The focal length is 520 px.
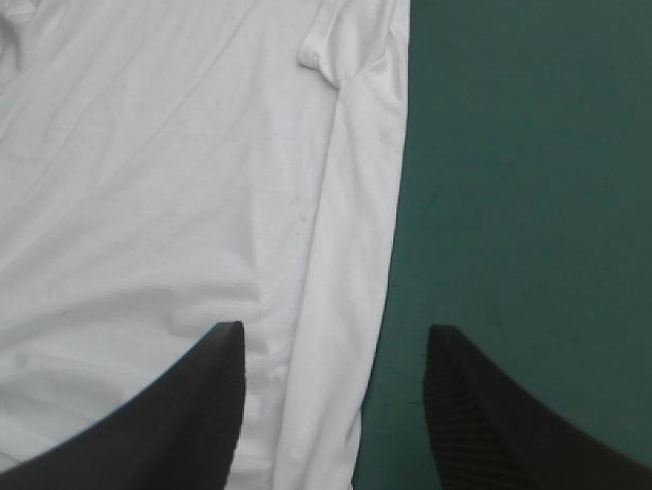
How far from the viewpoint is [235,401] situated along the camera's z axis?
112mm

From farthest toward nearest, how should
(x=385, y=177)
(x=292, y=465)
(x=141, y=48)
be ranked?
(x=141, y=48), (x=385, y=177), (x=292, y=465)

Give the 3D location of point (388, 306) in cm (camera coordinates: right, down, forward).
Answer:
(4.9, 4.8, 41.4)

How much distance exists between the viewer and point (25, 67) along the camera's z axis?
58.7 centimetres

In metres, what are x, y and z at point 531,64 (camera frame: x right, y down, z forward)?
(0.186, -0.164, 0.469)

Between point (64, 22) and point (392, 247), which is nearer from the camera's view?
point (392, 247)

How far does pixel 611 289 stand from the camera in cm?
38.8

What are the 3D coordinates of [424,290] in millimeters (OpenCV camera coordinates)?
(78, 36, 414)

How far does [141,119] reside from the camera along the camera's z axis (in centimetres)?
52.9

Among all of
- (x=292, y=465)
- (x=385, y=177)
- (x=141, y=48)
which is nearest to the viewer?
(x=292, y=465)

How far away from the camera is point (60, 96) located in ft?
1.839

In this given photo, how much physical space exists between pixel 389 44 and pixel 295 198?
0.601 ft

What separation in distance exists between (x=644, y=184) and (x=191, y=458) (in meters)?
0.432

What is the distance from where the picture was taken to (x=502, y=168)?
0.438 m

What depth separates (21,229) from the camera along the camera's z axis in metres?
0.499

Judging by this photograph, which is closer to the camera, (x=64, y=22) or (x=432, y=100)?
(x=432, y=100)

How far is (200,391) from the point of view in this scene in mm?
88

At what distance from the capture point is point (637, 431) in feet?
1.158

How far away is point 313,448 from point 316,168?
0.230 metres

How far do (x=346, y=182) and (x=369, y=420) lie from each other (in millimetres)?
195

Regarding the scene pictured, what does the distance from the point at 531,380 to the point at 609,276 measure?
0.323ft

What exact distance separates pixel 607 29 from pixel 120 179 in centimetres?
47.1

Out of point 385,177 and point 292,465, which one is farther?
point 385,177
